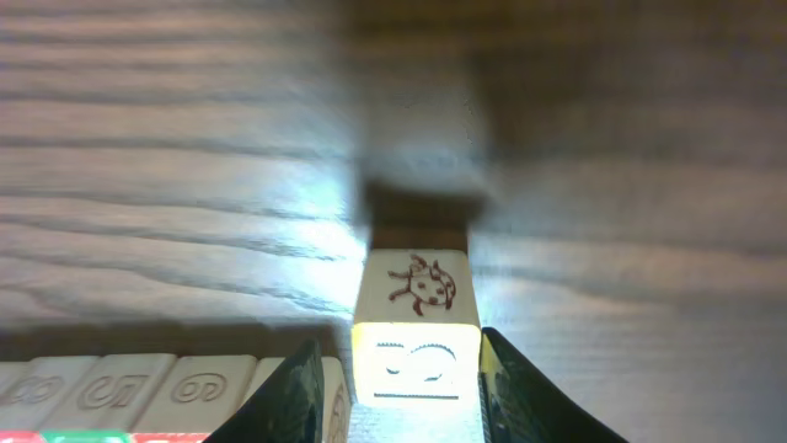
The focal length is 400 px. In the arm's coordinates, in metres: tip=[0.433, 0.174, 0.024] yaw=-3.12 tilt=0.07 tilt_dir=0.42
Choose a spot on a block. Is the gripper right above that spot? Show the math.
Block: at (416, 331)
Spot straight below the gripper: (389, 359)
Error right in the picture ≈ 0.006 m
Error up in the picture ≈ 0.009 m
Picture right, in the arm's axes = (cos(yaw), sin(yaw)) = (cos(-3.12), sin(-3.12)) = (-1.000, -0.022)
Picture up, in the arm's axes = (-sin(yaw), cos(yaw)) = (0.022, -1.000)
Move = error right × picture right + error up × picture up = 0.006 × (-1.000, -0.022) + 0.009 × (0.022, -1.000) = (-0.006, -0.009) m
Target = tip + move = (0.433, 0.174) + (-0.006, -0.009) = (0.427, 0.165) m
Distance to move = √((-0.006)² + (-0.009)²) = 0.011 m
Lined up (within 0.02 m)? 0.011 < 0.02, so yes
